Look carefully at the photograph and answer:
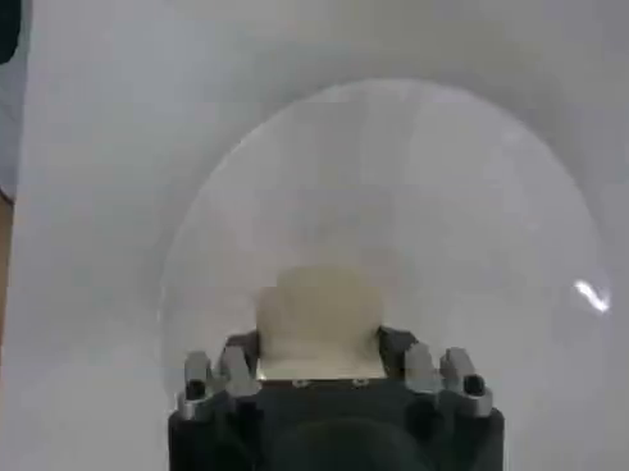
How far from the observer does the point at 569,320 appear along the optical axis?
0.313 metres

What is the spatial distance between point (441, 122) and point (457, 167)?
32 millimetres

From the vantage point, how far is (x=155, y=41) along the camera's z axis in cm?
25.4

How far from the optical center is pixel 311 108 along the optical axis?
0.860 ft

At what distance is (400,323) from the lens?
0.935ft

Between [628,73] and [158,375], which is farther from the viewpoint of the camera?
[628,73]

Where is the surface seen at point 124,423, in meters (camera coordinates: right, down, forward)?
(-0.117, 0.115, 0.250)

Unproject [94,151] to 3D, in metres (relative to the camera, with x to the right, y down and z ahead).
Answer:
(-0.133, -0.050, 0.246)

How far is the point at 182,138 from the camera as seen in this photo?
25.7 centimetres

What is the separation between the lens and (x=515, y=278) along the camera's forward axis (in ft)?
0.994

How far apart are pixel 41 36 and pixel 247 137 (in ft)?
0.442

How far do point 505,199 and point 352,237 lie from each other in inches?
4.47

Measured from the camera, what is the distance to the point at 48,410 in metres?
0.241

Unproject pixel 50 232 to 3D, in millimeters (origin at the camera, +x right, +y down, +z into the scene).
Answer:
(-157, -2, 241)

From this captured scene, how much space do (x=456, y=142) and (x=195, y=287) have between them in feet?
0.638

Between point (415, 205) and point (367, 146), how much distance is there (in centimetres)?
5.3

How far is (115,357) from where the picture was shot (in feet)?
0.816

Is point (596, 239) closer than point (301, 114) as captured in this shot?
No

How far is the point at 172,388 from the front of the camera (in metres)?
0.252

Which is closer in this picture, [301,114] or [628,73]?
[301,114]

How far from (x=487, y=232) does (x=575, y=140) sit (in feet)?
0.340
